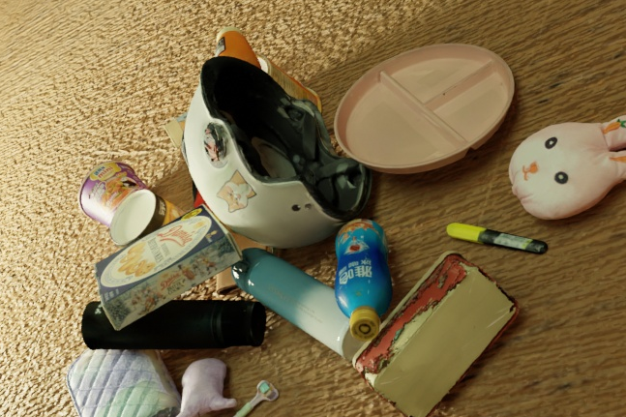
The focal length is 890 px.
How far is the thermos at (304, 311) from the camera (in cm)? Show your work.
Edge pixels: (236, 263), (363, 346)
Real size across the view: about 18.6 cm
Apparent size = sqrt((363 - 236)^2 + (346 - 263)^2) = 152 px
Depth = focal length * real size / apparent size = 890 * 18.6 / 152 = 108.9 cm
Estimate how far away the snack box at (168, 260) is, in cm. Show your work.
Edge pixels: (100, 302), (227, 230)
Real size across the view: about 19.4 cm
Apparent size = sqrt((227 - 100)^2 + (302 - 230)^2) = 146 px
Depth = focal length * real size / apparent size = 890 * 19.4 / 146 = 118.3 cm
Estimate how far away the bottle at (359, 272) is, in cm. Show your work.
Edge pixels: (363, 219), (363, 341)
Real size across the view: about 13.8 cm
Apparent size = 341 - 219 = 122 px
Depth = focal length * real size / apparent size = 890 * 13.8 / 122 = 100.7 cm
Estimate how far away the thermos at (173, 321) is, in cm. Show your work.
Edge pixels: (81, 324), (265, 324)
Real size across the view: about 24.7 cm
Apparent size = 265 - 81 = 184 px
Depth = focal length * real size / apparent size = 890 * 24.7 / 184 = 119.5 cm
